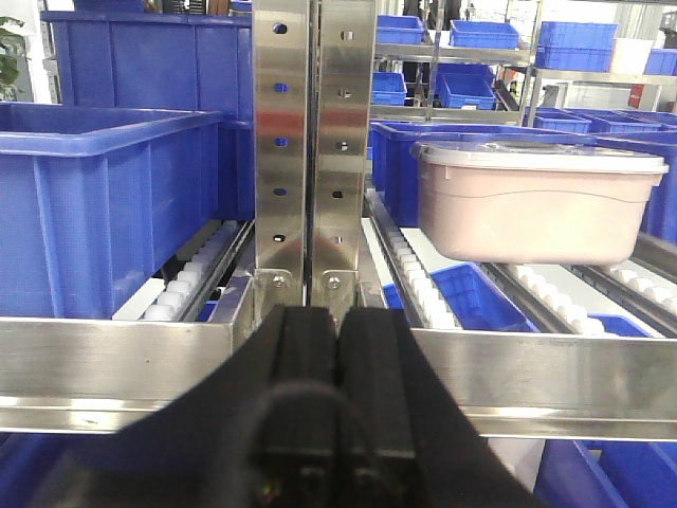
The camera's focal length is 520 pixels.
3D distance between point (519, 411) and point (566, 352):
7 cm.
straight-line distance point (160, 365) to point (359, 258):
23 cm.
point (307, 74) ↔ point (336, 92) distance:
3 cm.
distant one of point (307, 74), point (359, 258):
Point (359, 258).
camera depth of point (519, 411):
46 cm.
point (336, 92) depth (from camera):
48 cm.
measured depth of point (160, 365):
42 cm.
